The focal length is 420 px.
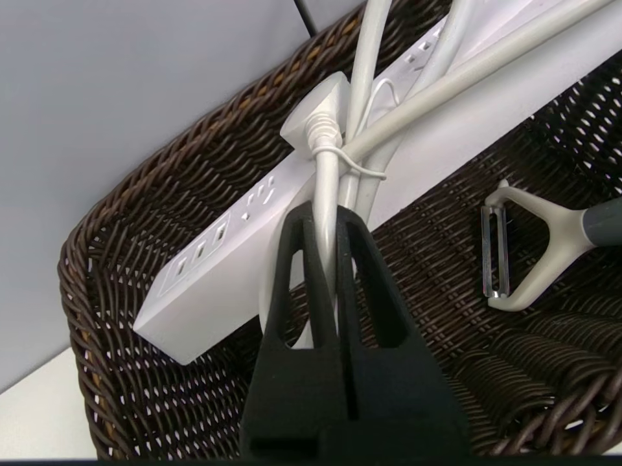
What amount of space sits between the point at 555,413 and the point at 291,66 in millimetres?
180

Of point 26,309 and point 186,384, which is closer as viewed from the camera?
point 186,384

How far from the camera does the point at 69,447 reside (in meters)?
0.306

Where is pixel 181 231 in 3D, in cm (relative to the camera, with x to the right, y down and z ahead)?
(-7.9, -0.1, 25.1)

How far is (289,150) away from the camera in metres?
0.238

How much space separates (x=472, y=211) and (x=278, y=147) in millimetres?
120

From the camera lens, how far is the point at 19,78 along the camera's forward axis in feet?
0.524

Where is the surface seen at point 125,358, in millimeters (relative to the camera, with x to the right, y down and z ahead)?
(-93, 63, 204)

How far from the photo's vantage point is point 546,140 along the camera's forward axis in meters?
0.249

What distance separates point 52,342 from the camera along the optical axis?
1.064ft

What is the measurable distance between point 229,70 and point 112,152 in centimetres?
7.4

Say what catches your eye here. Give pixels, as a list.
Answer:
- peeler (530, 252)
- power strip (238, 259)

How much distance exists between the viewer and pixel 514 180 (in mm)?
249

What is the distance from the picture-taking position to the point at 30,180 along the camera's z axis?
200 mm

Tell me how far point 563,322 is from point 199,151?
19.1 cm

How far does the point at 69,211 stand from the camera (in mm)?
229

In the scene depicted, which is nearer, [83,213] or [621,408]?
[621,408]

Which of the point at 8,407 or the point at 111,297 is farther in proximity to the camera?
the point at 8,407
